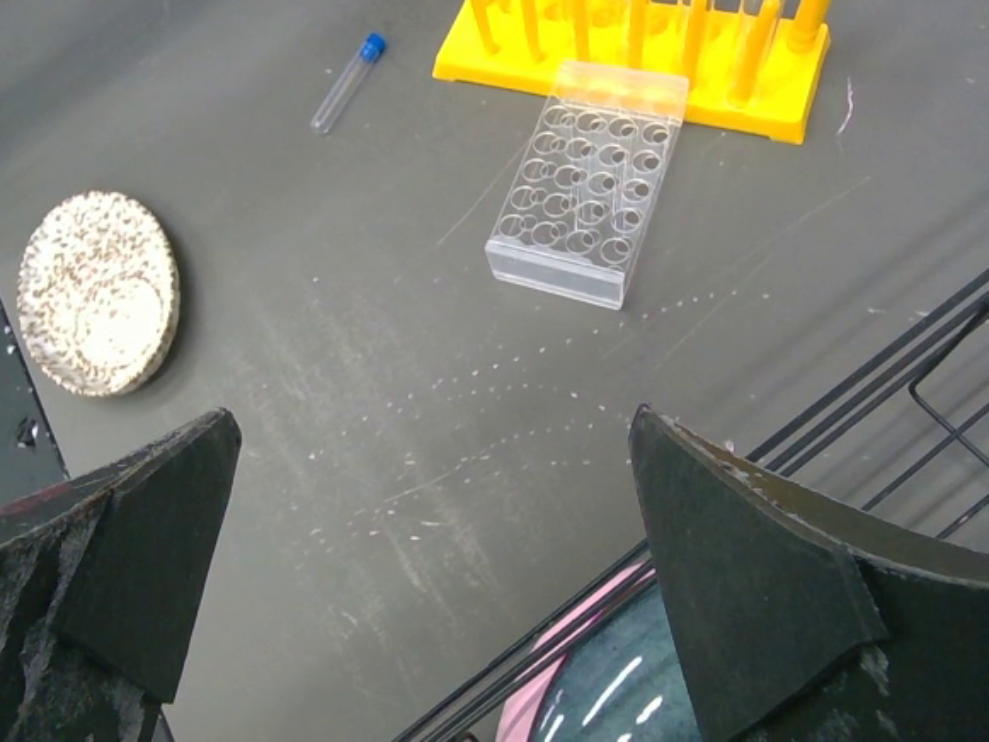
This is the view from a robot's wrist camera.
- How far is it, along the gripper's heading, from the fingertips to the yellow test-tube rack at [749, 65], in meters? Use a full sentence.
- Looking down the gripper's axis, the fingertips are behind the yellow test-tube rack at [749, 65] by 0.263m.
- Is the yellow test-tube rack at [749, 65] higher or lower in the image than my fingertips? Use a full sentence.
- In the image, the yellow test-tube rack at [749, 65] appears higher than the fingertips.
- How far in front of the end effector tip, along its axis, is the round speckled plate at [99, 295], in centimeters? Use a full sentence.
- The approach depth from the fingertips to the round speckled plate at [99, 295] is about 22.9cm.
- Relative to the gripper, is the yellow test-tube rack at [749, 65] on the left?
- no
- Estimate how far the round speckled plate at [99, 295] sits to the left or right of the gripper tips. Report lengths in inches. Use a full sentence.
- Laterally, the round speckled plate at [99, 295] lies away from the gripper tips by 9.1in left.
